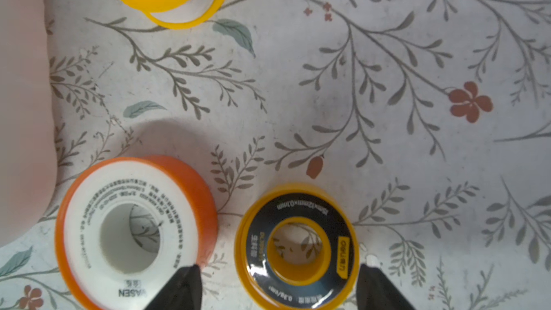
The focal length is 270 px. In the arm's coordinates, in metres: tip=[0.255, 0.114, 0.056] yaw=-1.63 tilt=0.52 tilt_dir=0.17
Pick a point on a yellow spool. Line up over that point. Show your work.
Yellow spool: pixel (279, 284)
Spot straight below the gripper: (290, 236)
Error right in the picture ≈ -0.004 m
Error up in the picture ≈ -0.015 m
Picture right, in the arm's axes = (cos(yaw), sin(yaw)) = (cos(-1.63), sin(-1.63)) = (-0.059, -0.998)
Picture up, in the arm's axes = (-sin(yaw), cos(yaw)) = (0.998, -0.059)
Move = error right * picture right + error up * picture up = -0.004 * (-0.059, -0.998) + (-0.015) * (0.998, -0.059) = (-0.015, 0.005) m
Target = tip + move = (0.255, 0.114) + (-0.015, 0.005) = (0.240, 0.119) m
Length of the move = sqrt((-0.015)^2 + 0.005^2) = 0.016 m
Lined up before moving (within 0.02 m)? 0.016 < 0.02, so yes
